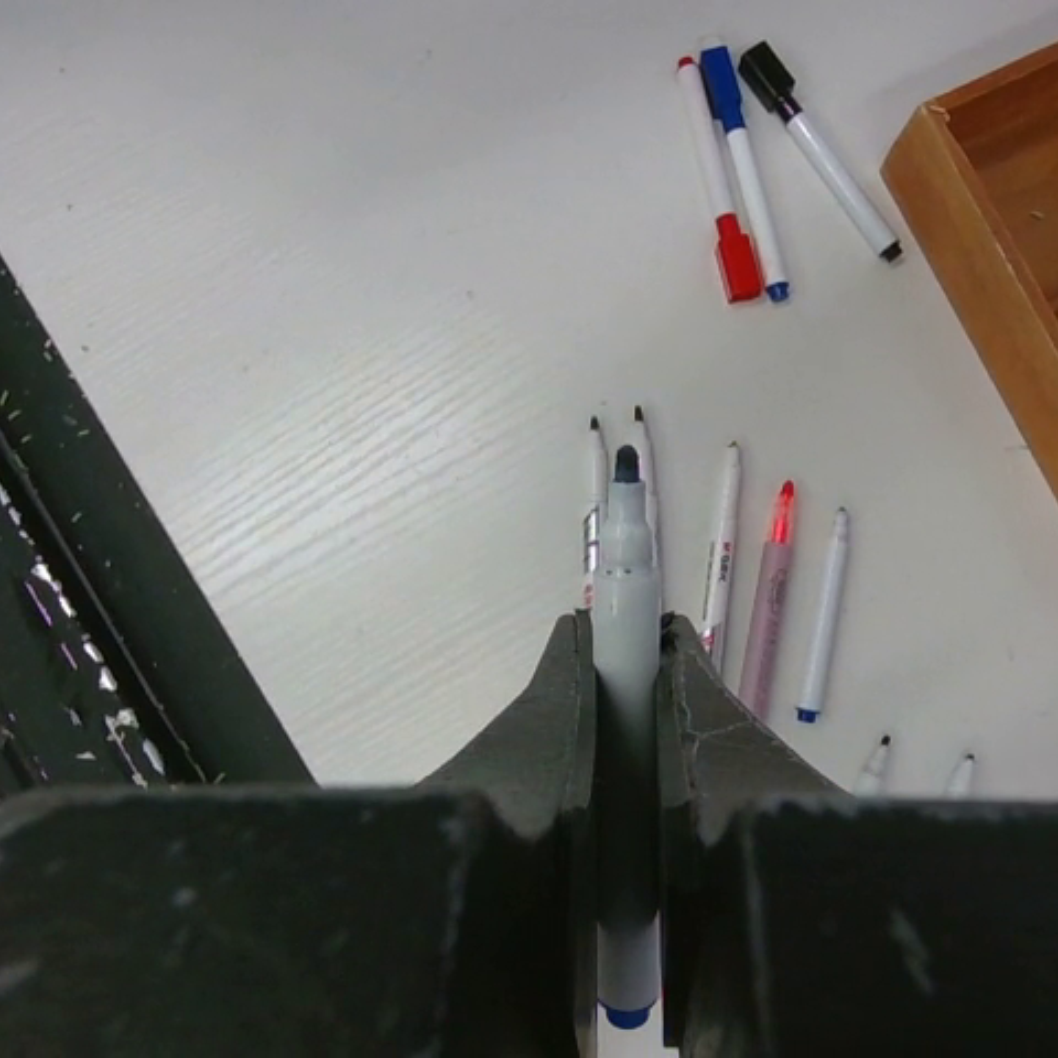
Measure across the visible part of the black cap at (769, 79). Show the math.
True size ≈ 3.2 cm
Edge pixels: (747, 50), (795, 113)
Apparent size = √((795 − 747)² + (113 − 50)²) = 79 px
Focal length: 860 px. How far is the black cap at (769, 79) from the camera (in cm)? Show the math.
Depth = focal length × true size / apparent size = 860 × 3.2 / 79 = 34.8 cm
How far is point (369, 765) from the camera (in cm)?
32.6
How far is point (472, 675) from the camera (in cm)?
33.0
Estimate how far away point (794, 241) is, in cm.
35.2
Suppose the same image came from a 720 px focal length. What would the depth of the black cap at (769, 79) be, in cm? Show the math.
Depth = focal length × true size / apparent size = 720 × 3.2 / 79 = 29.2 cm
